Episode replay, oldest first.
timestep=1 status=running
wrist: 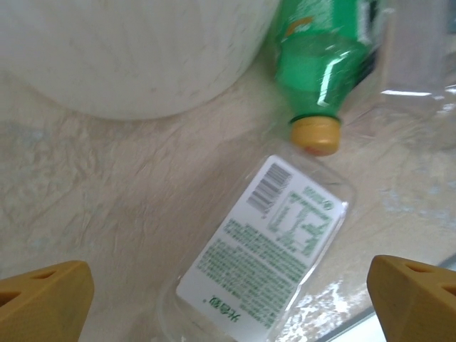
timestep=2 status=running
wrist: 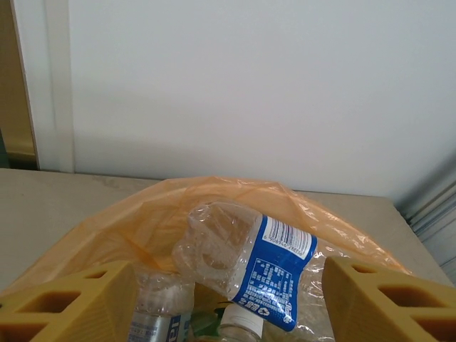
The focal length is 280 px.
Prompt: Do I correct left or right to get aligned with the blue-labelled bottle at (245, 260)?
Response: right

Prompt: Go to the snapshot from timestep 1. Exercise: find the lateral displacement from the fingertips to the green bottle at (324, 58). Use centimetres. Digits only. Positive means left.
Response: -5.8

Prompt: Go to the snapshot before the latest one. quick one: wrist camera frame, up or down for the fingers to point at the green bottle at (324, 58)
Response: up

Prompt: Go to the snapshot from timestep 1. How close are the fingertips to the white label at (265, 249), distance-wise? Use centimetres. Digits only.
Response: 6.1

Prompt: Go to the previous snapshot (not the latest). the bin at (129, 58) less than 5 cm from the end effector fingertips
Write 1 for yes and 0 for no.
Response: 0

